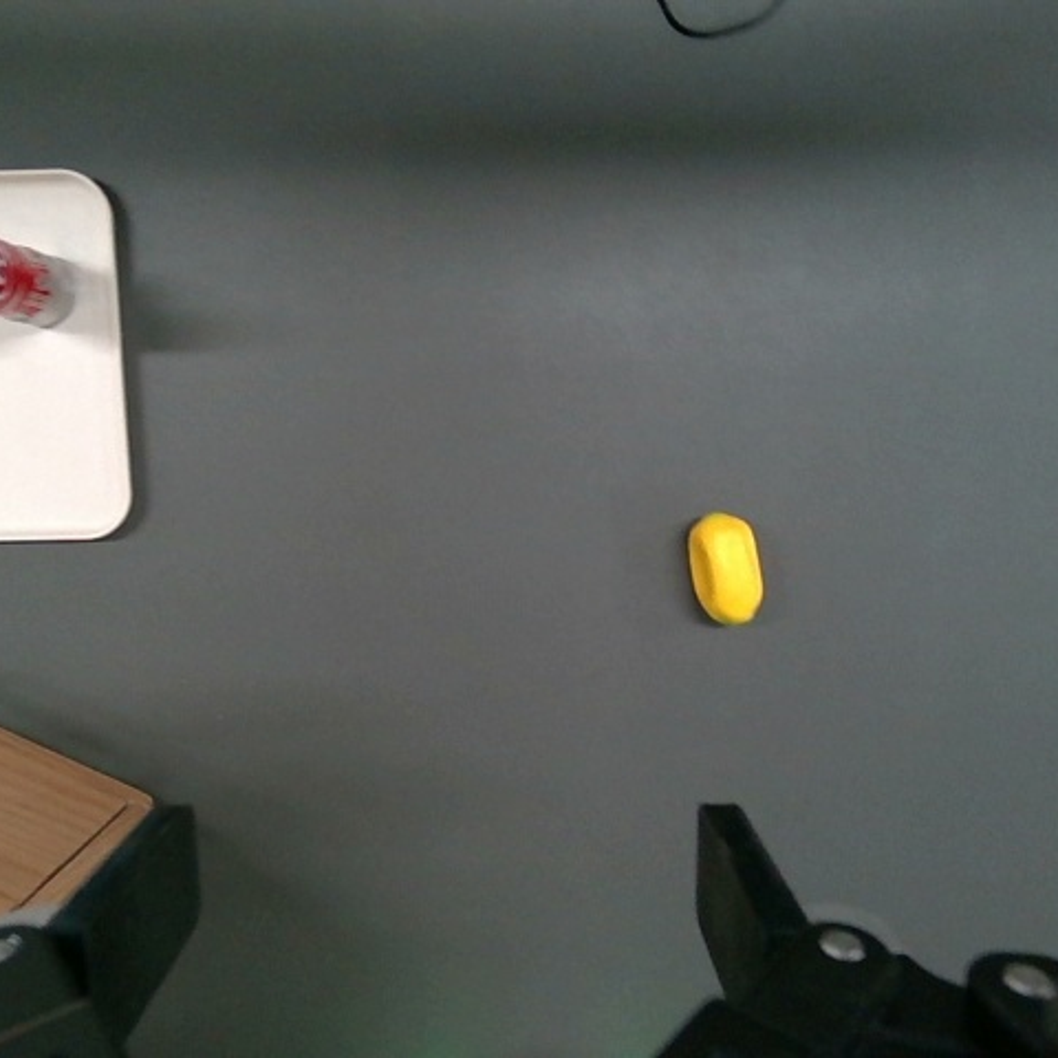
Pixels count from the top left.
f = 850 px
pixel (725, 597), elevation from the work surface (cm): 4
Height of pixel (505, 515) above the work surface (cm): 0
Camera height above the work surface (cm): 63
